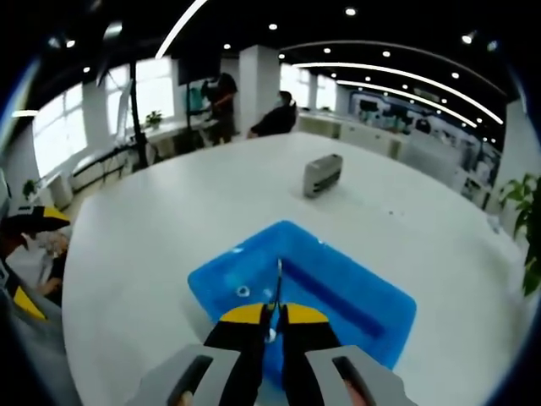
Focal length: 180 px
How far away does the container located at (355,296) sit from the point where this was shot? 15.2 cm
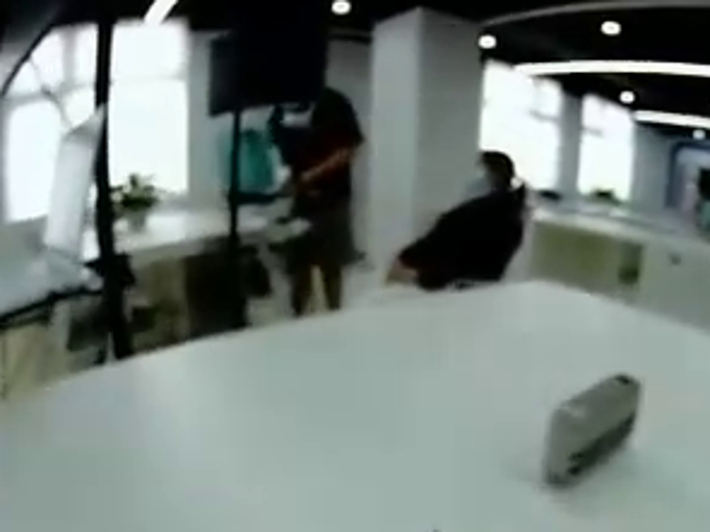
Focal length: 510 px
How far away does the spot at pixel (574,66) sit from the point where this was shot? 457.5 cm
